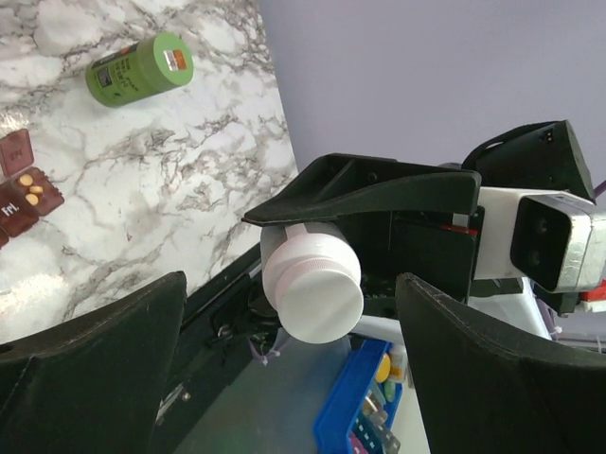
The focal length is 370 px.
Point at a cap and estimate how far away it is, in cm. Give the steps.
Pixel: (312, 284)
Endpoints: (276, 300), (363, 300)
Size in the image = 363 - 276 = 87 px
Physical size ≈ 3.9 cm
Depth = focal length × physical size / size in the image = 370 × 3.9 / 87 = 16.6 cm
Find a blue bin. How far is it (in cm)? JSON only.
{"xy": [355, 397], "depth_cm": 80.1}
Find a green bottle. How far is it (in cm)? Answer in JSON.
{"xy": [139, 69], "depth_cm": 34.6}
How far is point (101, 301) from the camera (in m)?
0.39
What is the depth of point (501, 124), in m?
0.62
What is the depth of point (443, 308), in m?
0.10
